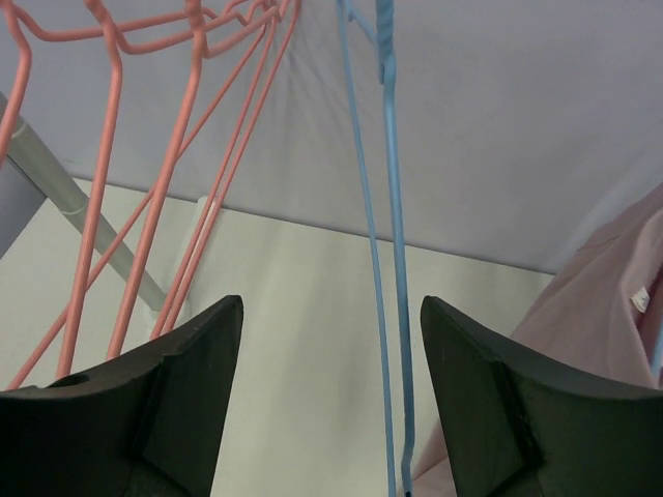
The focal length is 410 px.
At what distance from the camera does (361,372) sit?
1.668 ft

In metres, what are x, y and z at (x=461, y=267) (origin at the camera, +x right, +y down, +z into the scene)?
(0.181, 0.021, 0.583)

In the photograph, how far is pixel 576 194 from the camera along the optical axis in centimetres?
43.4

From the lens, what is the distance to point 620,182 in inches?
16.02

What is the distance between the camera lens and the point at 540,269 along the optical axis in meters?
0.576

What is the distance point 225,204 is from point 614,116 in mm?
501

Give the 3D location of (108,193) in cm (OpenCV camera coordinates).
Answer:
(-36.7, -9.7, 65.0)

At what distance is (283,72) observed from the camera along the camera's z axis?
0.390 meters

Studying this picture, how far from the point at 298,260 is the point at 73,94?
352mm

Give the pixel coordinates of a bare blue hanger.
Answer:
(401, 311)

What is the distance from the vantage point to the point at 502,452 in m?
0.078

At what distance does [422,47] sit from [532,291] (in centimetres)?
38.1

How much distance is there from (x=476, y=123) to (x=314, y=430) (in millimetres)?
379

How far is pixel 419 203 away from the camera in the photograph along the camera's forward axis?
51.5 centimetres

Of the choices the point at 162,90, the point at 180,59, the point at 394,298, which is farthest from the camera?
the point at 394,298

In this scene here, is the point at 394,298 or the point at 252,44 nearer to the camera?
the point at 252,44

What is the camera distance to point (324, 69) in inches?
14.82

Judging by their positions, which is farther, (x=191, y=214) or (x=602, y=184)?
(x=191, y=214)
